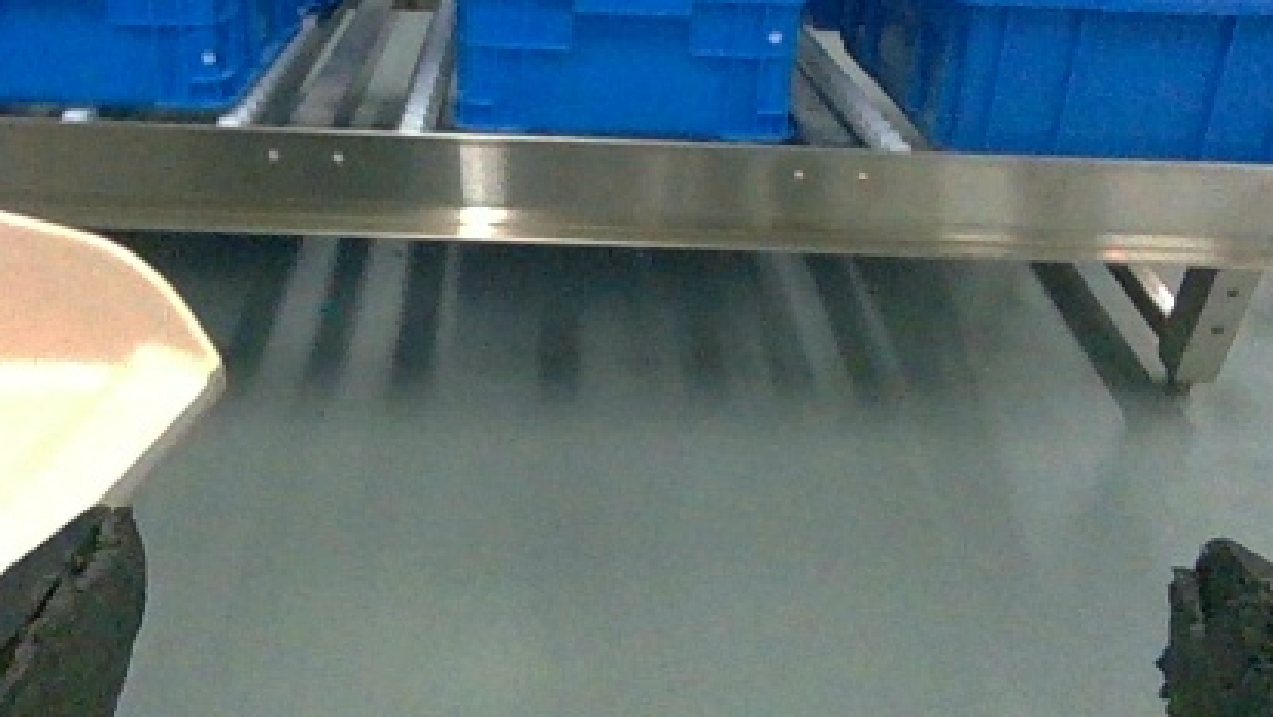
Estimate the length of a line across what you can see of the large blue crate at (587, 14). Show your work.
Actual size ≈ 30.0 cm
Edge pixels: (459, 10), (799, 22)
Apparent size = √((799 - 459)² + (22 - 10)²) = 340 px
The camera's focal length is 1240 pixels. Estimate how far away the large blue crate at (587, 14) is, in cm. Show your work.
Depth = focal length · actual size / apparent size = 1240 · 30.0 / 340 = 109.4 cm
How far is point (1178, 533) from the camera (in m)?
1.162
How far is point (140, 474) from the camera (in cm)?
26.3
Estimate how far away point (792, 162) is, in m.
1.099
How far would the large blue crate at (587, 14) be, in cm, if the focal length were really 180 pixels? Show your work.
Depth = focal length · actual size / apparent size = 180 · 30.0 / 340 = 15.9 cm
